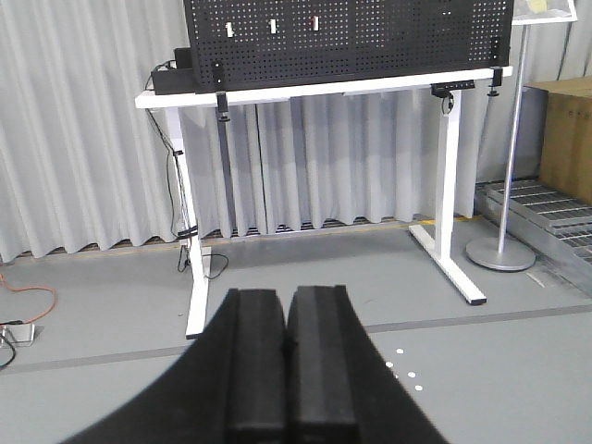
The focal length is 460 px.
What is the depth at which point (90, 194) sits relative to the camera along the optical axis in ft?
7.10

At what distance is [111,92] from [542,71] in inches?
82.18

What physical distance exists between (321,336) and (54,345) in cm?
180.0

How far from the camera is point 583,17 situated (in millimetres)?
2214

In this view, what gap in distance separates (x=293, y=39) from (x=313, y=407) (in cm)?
137.9

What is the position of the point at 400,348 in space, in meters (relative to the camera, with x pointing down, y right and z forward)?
(0.479, 0.373, 1.492)

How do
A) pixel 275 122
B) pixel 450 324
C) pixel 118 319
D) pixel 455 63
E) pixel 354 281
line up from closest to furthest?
1. pixel 455 63
2. pixel 450 324
3. pixel 118 319
4. pixel 354 281
5. pixel 275 122

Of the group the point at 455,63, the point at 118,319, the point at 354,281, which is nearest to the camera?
the point at 455,63

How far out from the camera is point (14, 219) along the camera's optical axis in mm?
2202

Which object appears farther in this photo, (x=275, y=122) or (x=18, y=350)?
(x=275, y=122)

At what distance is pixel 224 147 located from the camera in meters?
2.14

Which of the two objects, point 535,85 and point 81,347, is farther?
point 535,85

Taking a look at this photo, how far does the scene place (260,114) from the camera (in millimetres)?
2076

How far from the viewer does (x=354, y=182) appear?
2308 millimetres

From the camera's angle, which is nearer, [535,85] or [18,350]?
[18,350]

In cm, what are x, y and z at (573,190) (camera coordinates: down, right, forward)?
(-5.1, 127.7, 203.9)

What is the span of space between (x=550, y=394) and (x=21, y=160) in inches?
87.62

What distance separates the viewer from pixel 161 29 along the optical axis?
196.4cm

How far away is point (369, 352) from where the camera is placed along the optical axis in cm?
9.0

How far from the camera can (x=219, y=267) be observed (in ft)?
6.82

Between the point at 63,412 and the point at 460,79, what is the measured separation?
1.55 meters

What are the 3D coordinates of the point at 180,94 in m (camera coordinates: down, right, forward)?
(-0.326, -0.320, 1.395)

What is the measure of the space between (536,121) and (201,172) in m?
1.75
